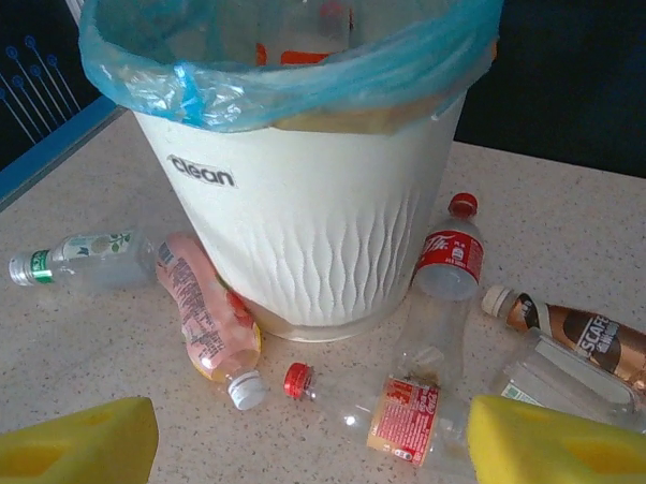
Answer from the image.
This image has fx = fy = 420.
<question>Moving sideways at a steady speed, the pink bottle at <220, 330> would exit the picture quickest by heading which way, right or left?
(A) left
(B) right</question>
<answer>A</answer>
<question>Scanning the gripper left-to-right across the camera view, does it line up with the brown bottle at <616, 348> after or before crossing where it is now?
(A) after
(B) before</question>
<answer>A</answer>
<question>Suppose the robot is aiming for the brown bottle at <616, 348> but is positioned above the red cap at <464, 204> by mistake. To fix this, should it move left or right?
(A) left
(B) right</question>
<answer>B</answer>
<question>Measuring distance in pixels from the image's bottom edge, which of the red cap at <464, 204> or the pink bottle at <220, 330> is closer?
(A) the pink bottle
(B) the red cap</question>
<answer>A</answer>
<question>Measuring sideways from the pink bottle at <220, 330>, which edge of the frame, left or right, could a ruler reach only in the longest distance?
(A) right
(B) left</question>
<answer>A</answer>
